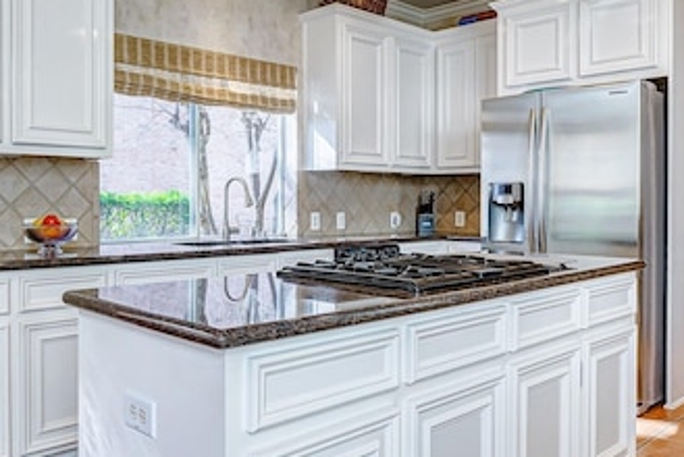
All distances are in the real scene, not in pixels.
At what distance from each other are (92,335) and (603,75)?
3373 mm

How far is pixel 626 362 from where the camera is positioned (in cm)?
273

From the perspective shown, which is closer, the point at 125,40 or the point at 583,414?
the point at 583,414

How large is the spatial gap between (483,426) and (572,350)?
58cm

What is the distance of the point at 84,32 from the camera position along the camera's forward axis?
3089 mm

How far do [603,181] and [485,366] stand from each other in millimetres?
2278

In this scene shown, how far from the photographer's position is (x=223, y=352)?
50.3 inches

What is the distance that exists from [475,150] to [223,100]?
191 centimetres

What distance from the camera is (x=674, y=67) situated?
152 inches

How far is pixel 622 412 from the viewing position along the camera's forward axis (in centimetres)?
276

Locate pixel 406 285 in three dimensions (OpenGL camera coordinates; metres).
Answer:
(0.16, -0.14, -1.76)

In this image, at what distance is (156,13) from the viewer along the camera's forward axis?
3808 millimetres

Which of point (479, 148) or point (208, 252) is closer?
point (208, 252)

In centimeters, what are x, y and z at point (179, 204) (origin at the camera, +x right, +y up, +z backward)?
(-99, 15, -409)

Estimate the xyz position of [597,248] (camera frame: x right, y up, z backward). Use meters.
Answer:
(1.39, -0.11, -3.91)

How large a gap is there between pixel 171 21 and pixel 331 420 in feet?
10.0

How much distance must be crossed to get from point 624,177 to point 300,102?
6.74ft

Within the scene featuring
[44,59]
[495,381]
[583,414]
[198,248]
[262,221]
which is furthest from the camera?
[262,221]

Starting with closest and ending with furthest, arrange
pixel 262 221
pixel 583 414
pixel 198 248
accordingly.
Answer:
pixel 583 414, pixel 198 248, pixel 262 221

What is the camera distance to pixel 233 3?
167 inches

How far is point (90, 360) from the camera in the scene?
1652 millimetres

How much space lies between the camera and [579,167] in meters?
3.96

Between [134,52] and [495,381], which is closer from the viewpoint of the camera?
[495,381]
